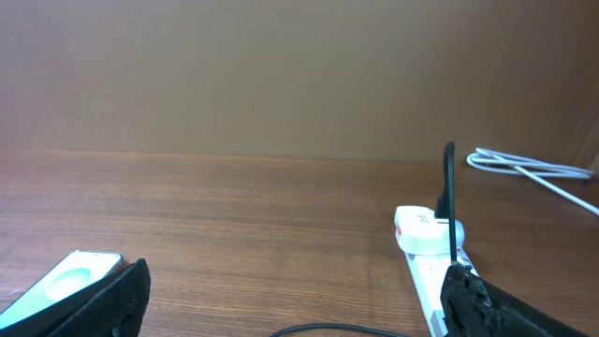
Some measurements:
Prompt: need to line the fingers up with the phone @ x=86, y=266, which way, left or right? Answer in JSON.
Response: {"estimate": "left"}

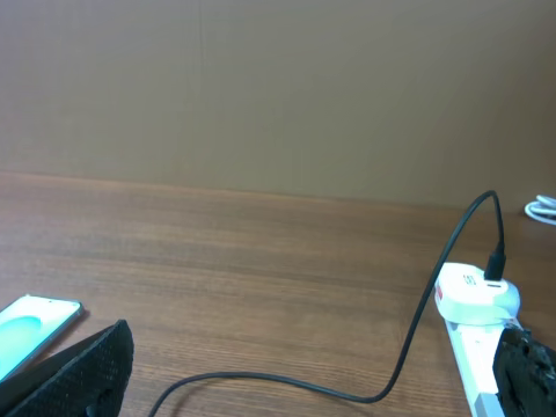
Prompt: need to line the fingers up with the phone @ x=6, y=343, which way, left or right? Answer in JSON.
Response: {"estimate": "left"}

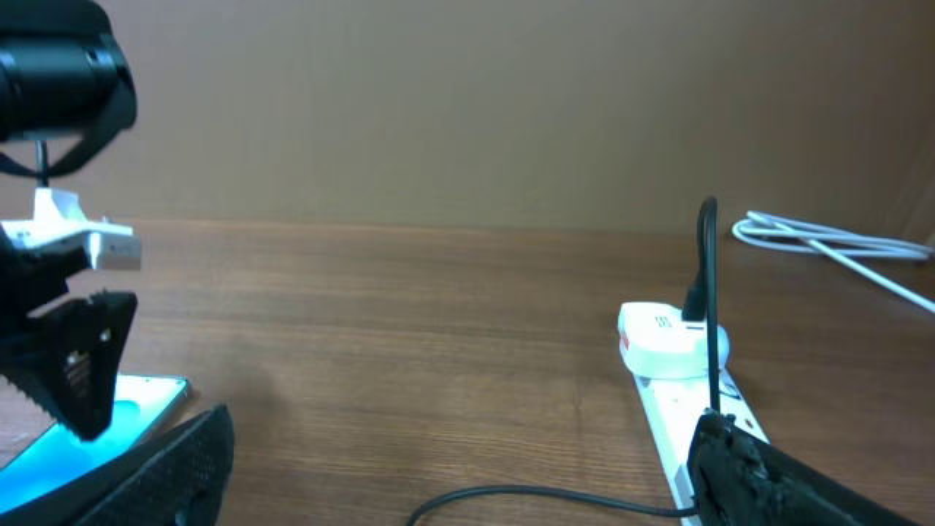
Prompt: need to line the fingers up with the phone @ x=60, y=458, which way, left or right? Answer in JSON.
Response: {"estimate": "left"}

